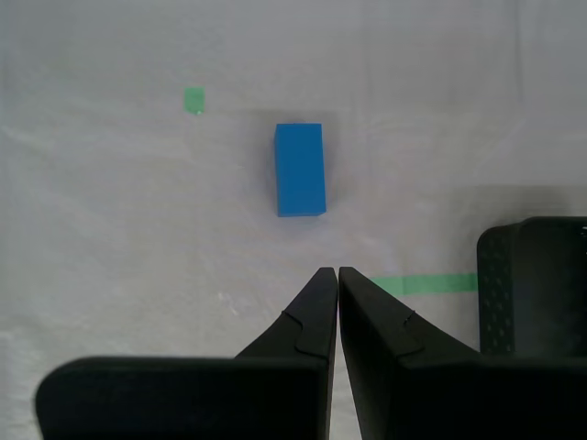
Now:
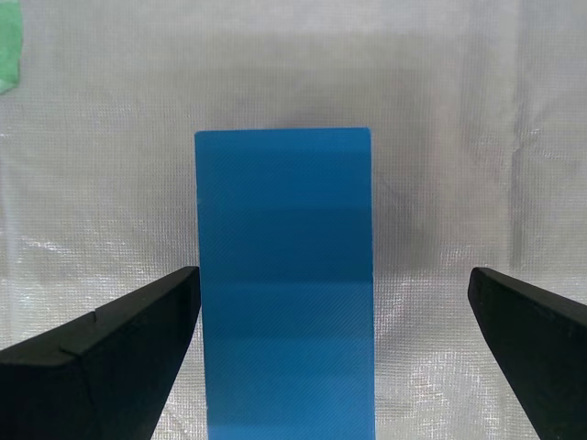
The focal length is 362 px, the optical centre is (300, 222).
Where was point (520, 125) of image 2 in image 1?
[367, 128]
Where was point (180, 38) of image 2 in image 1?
[256, 99]
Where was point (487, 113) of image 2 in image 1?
[357, 124]
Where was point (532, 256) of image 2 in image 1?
[374, 170]
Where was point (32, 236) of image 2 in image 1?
[203, 164]
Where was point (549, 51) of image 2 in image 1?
[375, 106]
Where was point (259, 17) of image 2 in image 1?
[282, 93]
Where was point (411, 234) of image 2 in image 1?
[334, 163]
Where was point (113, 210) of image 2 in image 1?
[233, 155]
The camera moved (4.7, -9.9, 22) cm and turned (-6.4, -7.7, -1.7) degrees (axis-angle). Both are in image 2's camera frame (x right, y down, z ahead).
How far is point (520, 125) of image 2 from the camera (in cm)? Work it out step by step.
In image 1: (367, 128)
Lens distortion: small
Without the rotation = (367, 128) rotated by (6.4, 7.7, 1.7) degrees = (426, 82)
Disparity in x = 426 - 520 = -94 px
Pixels from centre = 426 - 300 = 126 px
Depth = (focal length * move right - pixels from centre * move ahead) / disparity = (362 * 4.7 - 126 * 22) / (-94) = (1701.4 - 2772) / (-94) = -1070.6 / (-94) = 11.4 cm
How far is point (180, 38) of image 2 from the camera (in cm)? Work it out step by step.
In image 1: (256, 99)
Lens distortion: small
Without the rotation = (256, 99) rotated by (6.4, 7.7, 1.7) degrees = (308, 52)
Disparity in x = 308 - 180 = 128 px
Pixels from centre = 308 - 300 = 8 px
Depth = (focal length * move right - pixels from centre * move ahead) / disparity = (362 * 4.7 - 8 * 22) / 128 = (1701.4 - 176) / 128 = 1525.4 / 128 = 11.9 cm
